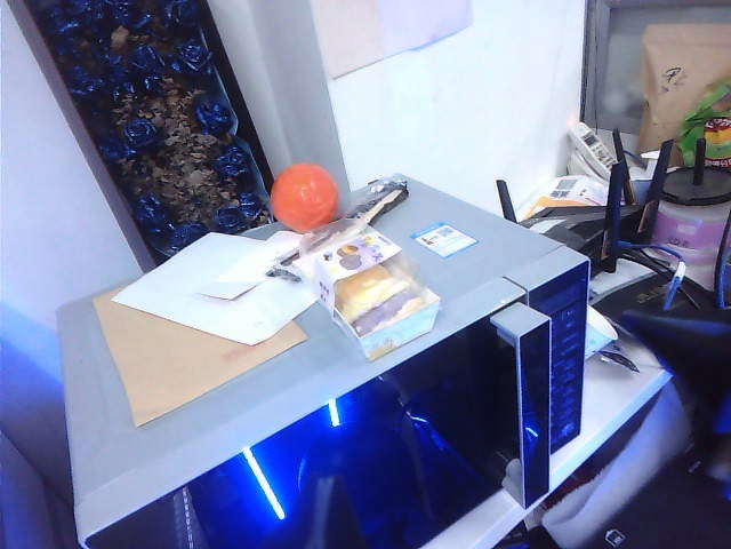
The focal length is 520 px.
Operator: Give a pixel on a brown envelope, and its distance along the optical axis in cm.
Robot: x=184, y=356, 44.5 cm
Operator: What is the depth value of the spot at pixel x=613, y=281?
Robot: around 77.2 cm
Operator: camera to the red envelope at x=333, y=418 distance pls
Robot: This photo doesn't show any red envelope.
